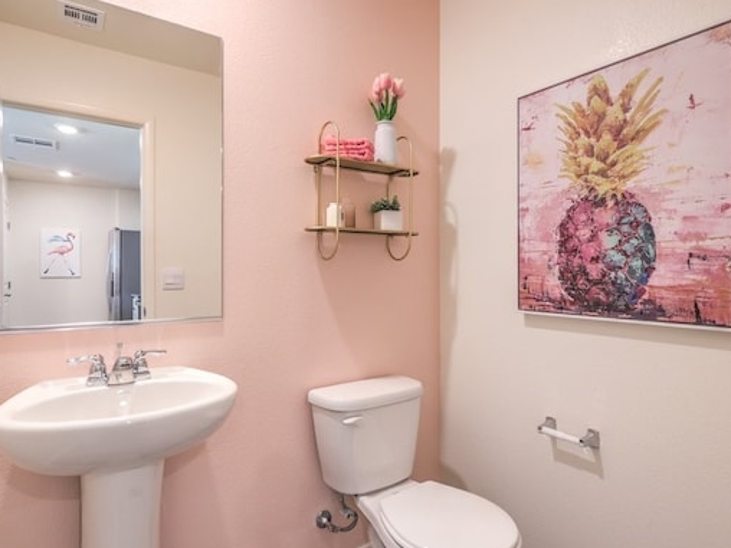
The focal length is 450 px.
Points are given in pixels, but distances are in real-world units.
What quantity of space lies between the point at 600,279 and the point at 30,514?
1.78 metres

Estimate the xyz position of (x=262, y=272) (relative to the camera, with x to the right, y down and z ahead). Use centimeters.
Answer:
(-36, -1, 156)

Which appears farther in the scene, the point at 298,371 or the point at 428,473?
the point at 428,473

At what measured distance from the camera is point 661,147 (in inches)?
51.4

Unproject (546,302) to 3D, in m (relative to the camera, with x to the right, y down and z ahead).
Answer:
(0.65, 0.10, 1.62)

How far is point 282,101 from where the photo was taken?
160 cm

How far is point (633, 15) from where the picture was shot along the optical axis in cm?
138

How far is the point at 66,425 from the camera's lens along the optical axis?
0.92 meters

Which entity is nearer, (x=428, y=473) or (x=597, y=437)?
(x=597, y=437)

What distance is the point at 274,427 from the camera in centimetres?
159

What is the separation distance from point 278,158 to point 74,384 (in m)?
0.93

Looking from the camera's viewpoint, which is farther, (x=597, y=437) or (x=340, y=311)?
(x=340, y=311)

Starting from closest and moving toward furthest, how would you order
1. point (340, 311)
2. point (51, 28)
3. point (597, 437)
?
point (51, 28) → point (597, 437) → point (340, 311)

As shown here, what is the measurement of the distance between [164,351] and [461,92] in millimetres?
1553

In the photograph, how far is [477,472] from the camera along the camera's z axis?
1.90 meters

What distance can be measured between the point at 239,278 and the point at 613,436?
1.32m

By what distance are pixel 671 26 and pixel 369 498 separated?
1754mm

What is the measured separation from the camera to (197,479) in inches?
56.5

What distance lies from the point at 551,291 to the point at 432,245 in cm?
59

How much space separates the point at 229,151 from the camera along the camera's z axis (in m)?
1.49

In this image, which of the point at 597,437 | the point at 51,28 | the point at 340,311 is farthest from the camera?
the point at 340,311

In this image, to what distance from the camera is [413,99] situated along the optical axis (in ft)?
6.38

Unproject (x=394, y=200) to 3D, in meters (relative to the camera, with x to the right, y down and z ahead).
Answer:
(0.12, -0.29, 1.77)
